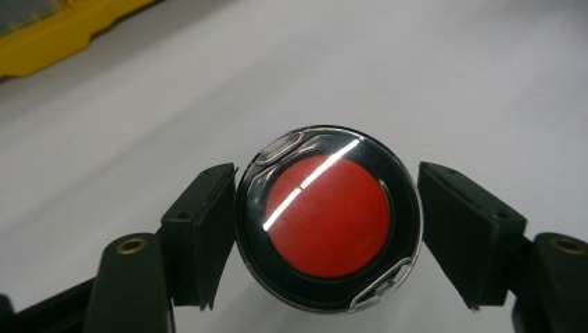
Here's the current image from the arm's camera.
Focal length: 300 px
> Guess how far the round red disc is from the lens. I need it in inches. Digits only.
3.1
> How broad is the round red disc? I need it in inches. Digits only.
1.3
